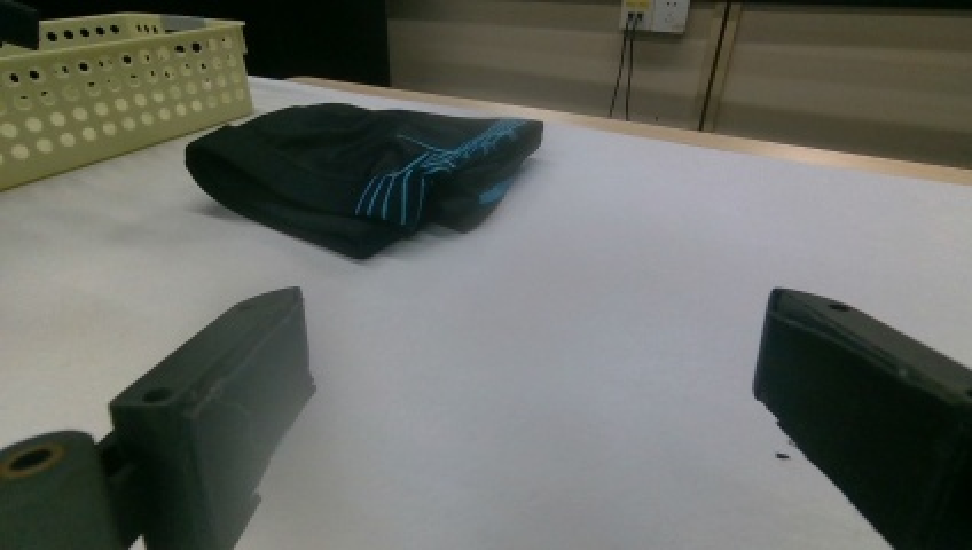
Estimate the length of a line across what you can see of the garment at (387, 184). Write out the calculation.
Real size ≈ 19.8 cm
Edge pixels: (187, 167), (505, 194)
Size in the image = √((505 - 187)² + (194 - 167)²) = 319 px
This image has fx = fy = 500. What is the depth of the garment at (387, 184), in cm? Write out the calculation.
Depth = focal length × real size / size in the image = 500 × 19.8 / 319 = 31.0 cm
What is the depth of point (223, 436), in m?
0.06
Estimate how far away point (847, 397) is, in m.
0.07
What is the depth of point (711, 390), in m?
0.19
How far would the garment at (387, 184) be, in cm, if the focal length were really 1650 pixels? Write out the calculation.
Depth = focal length × real size / size in the image = 1650 × 19.8 / 319 = 102.4 cm
